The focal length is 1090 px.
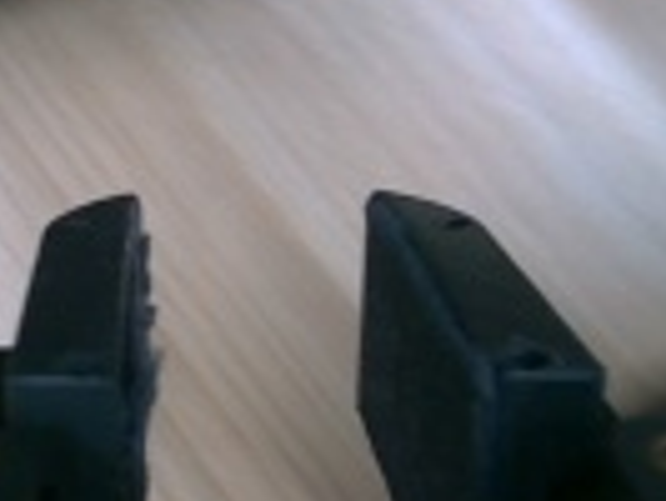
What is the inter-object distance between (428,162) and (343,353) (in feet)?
0.095

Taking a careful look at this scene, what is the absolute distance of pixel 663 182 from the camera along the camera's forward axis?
16.1cm

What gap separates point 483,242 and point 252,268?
5.7cm

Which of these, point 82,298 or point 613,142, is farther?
point 613,142

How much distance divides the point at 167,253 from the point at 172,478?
31 mm

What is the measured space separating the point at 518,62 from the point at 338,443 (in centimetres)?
5.9

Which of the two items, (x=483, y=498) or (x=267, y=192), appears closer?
(x=483, y=498)

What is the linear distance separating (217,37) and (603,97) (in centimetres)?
5.5

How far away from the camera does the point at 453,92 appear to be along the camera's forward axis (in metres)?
0.155

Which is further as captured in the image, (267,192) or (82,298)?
(267,192)

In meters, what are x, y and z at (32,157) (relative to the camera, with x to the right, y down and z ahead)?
(-0.041, -0.013, 0.144)

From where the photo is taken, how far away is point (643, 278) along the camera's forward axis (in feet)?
0.525

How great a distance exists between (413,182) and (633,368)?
0.040 metres

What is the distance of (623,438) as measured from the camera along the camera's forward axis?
7.8 centimetres

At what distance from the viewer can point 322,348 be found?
0.497ft

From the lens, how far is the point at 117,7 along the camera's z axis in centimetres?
14.6

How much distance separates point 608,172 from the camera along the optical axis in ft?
0.523

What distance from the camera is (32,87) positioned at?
0.144 metres

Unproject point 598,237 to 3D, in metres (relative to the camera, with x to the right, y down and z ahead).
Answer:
(0.036, -0.002, 0.159)

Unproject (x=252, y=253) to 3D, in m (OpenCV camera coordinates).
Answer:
(-0.011, 0.000, 0.150)

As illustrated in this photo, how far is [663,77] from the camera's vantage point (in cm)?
16.1
